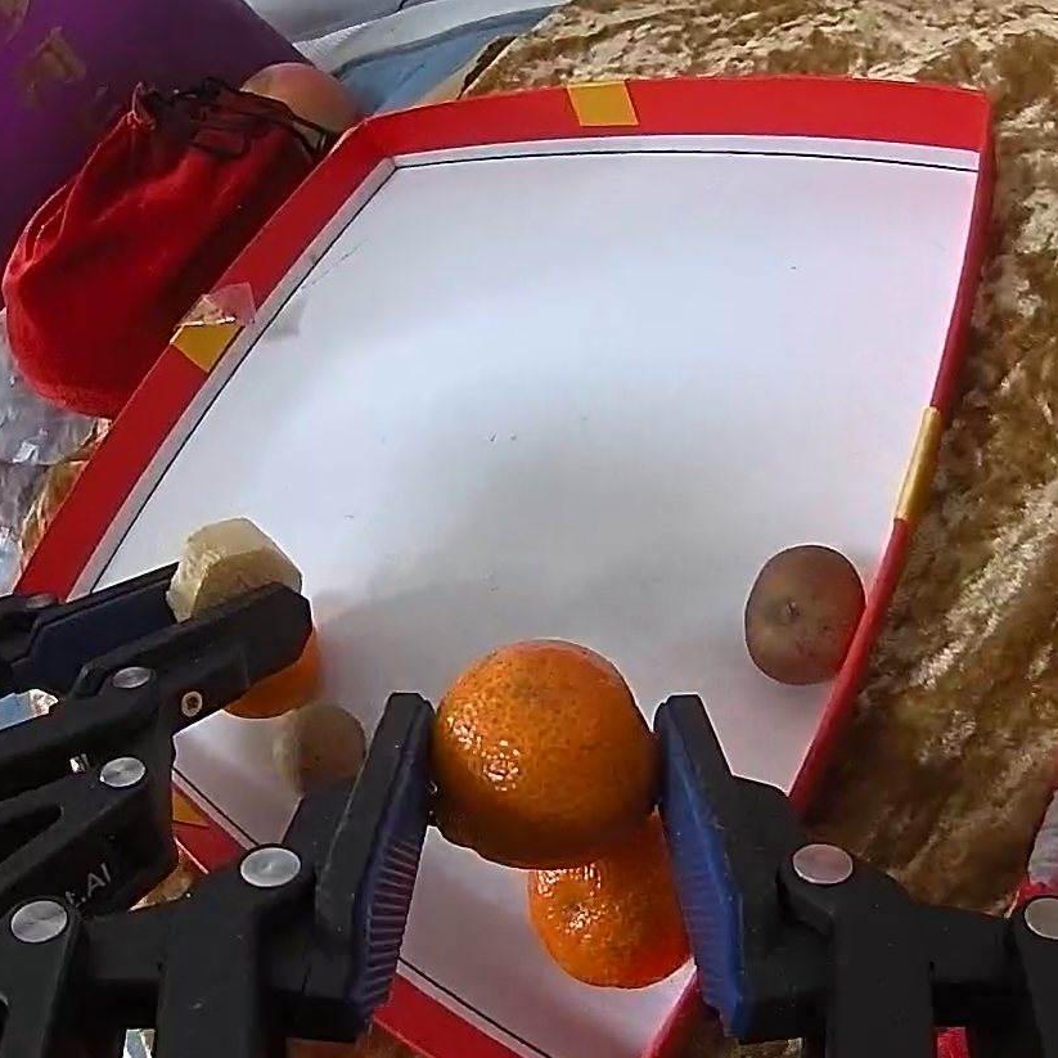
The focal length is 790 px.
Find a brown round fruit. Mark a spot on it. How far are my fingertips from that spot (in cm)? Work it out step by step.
Where the fingertips would meet: at (546, 729), depth ≈ 12.9 cm
Brown round fruit: at (805, 613), depth ≈ 13.7 cm
Ahead = object depth - fingertip depth = 13.7 - 12.9 = 0.8 cm
Right of the fingertips ≈ 4.7 cm
Down from the fingertips ≈ -1.8 cm
Straight-line distance = √(ahead² + right² + down²) = √(0.8² + 4.7² + (-1.8)²) = 5.1 cm
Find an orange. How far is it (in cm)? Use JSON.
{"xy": [541, 748], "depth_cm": 10.3}
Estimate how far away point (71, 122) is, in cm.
35.2
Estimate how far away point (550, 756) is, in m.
0.103
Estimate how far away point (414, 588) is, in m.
0.202
